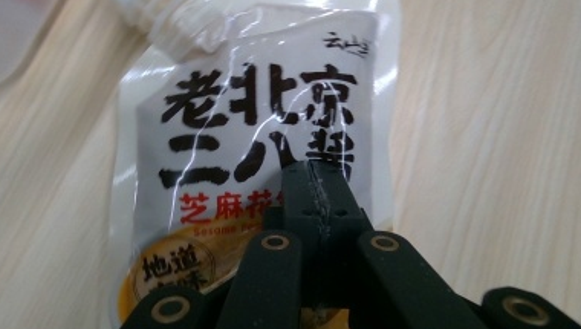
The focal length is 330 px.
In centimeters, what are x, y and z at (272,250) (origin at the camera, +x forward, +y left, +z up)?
(6.6, 0.4, -1.7)

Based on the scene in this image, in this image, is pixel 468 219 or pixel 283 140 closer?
pixel 283 140

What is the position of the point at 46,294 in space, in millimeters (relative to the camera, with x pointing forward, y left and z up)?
(96, 74, -39)

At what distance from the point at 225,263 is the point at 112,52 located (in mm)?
84

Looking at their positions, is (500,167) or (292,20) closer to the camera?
(292,20)

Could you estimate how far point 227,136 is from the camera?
0.093 m

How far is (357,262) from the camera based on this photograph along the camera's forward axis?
2.79 inches

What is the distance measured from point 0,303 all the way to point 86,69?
0.077 m

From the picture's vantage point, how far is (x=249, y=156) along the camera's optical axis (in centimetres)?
8.3

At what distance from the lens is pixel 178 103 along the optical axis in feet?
0.317

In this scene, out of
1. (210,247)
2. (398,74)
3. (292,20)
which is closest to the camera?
(210,247)

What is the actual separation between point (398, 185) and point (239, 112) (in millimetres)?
63

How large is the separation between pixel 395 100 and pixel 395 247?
0.073 meters

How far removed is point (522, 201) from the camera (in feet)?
0.419

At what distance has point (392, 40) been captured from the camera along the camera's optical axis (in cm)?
12.8

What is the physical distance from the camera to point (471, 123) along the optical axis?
13.1 cm

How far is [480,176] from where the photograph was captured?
0.127 meters

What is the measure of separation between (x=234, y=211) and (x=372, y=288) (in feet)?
0.120

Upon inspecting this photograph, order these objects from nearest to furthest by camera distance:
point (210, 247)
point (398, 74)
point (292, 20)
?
point (210, 247)
point (292, 20)
point (398, 74)

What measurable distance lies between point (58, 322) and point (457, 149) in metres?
0.146

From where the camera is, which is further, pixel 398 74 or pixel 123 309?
pixel 398 74

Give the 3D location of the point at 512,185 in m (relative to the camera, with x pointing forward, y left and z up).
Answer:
(0.128, -0.085, -0.008)

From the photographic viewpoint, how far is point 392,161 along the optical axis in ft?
0.401
